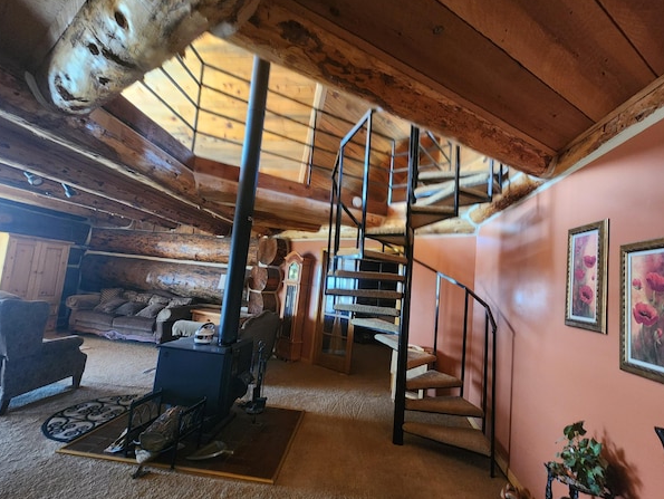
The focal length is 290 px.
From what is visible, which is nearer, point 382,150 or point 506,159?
point 506,159

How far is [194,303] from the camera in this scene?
575 centimetres

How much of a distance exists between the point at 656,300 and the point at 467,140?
1.08 metres

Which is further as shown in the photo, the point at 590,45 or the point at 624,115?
the point at 624,115

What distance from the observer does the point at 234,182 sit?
3.31 m

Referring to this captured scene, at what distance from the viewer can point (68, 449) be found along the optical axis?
211cm

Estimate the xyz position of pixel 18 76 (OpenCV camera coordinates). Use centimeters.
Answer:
(-152, -84, 145)

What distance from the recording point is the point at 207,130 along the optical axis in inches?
211

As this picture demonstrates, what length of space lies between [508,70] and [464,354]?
2706 millimetres

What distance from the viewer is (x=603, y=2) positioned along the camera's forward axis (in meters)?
0.89

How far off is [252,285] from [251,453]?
3.25m

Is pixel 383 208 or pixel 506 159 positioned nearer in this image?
pixel 506 159

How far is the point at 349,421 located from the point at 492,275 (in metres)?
2.07

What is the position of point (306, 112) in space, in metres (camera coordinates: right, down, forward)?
(-0.43, -2.35, 4.97)

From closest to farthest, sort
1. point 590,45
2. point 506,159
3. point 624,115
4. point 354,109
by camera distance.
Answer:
point 590,45 → point 624,115 → point 506,159 → point 354,109

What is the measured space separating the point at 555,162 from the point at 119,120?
306 cm

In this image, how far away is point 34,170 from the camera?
101 inches

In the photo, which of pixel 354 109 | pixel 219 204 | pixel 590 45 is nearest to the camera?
pixel 590 45

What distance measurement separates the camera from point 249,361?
306 cm

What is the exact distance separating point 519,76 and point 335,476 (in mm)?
2632

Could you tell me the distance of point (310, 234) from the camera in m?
5.12

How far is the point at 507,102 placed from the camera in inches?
54.1

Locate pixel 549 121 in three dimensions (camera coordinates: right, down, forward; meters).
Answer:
(1.17, -0.69, 1.52)
